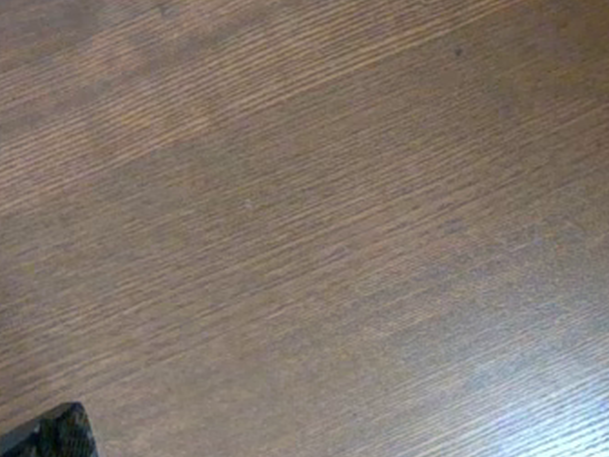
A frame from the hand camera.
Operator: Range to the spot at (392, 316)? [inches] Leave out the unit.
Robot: 12.5
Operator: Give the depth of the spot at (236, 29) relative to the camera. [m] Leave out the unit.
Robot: 0.327
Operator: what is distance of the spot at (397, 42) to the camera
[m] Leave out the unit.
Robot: 0.324
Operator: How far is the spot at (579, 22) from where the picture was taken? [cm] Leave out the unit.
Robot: 32.0
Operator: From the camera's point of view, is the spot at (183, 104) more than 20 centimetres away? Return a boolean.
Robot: True
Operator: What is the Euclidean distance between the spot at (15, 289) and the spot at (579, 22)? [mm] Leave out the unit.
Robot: 342
